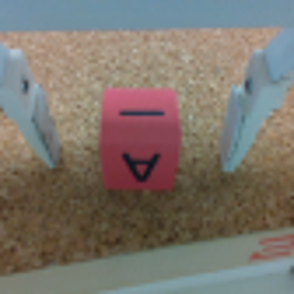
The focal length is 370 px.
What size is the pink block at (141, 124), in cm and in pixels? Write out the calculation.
Actual size ≈ 4.5 cm
Opposite edges: (141, 89), (141, 187)
Size in pixels = 187 - 89 = 98 px
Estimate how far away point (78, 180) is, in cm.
18.4
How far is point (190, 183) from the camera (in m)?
0.184
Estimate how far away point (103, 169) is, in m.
0.164
